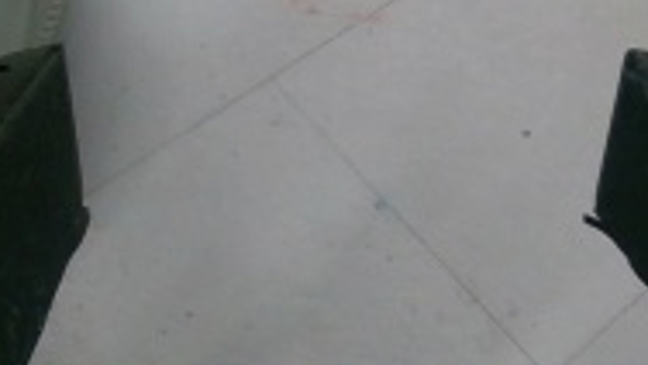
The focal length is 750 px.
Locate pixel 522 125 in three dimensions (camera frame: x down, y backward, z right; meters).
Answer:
(-0.014, -0.179, 0.047)

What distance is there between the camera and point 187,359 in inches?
5.98

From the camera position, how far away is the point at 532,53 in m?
0.189

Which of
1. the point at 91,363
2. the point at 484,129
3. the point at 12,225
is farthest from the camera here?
the point at 484,129

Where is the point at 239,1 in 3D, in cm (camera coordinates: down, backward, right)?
(-4.8, -19.5, -2.2)

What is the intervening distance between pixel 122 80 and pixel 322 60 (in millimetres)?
50

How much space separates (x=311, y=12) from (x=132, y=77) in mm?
49

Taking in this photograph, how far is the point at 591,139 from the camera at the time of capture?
0.178 m

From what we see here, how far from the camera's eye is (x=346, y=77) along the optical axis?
7.27 inches

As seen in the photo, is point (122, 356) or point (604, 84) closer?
point (122, 356)

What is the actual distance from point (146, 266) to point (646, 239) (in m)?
0.102

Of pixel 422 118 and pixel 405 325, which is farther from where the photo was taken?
pixel 422 118

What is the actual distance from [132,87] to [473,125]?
0.273 ft

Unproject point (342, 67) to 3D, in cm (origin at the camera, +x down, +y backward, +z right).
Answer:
(-2.9, -18.6, 0.5)

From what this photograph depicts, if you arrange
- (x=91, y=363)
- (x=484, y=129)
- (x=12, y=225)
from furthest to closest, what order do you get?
(x=484, y=129)
(x=91, y=363)
(x=12, y=225)

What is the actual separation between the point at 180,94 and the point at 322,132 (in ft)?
0.118

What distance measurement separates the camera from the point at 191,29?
0.191m

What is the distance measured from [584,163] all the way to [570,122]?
0.011 metres

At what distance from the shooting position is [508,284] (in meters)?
0.161

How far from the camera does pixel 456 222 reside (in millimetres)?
168

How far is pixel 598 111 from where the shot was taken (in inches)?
7.14

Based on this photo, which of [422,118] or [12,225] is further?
[422,118]

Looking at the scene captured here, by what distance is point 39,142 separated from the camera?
94mm
